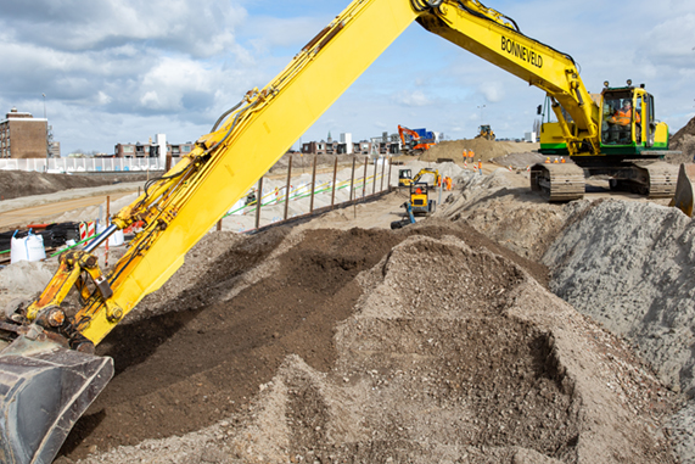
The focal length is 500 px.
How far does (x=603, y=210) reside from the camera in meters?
9.11

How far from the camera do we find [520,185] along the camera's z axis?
15.8 metres

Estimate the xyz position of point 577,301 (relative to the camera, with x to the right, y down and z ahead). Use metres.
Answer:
(3.30, 0.99, 7.25)

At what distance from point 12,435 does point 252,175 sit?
106 inches

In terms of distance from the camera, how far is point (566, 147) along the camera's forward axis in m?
12.8

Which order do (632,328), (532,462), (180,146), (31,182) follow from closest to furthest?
(532,462)
(632,328)
(31,182)
(180,146)

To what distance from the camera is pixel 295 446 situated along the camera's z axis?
4.27 m

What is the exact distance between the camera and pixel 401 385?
534 centimetres

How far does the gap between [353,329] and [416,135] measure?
137 ft

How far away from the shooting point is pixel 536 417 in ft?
14.5

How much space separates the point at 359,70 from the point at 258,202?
7.50 m

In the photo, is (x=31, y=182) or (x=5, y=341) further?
(x=31, y=182)

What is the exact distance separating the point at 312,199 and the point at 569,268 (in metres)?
9.07

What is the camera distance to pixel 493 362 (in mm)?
5356

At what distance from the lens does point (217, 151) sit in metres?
4.53

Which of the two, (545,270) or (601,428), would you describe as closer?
(601,428)

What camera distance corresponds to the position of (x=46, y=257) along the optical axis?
1230cm

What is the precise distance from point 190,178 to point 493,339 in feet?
12.0

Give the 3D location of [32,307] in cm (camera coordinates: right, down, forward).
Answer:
(-233, 56, 370)

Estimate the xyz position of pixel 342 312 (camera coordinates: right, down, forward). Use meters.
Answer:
(-0.07, 1.06, 6.62)

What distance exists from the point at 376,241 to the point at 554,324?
4.48 metres

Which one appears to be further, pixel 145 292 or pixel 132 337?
pixel 132 337

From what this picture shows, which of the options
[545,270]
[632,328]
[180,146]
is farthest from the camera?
[180,146]
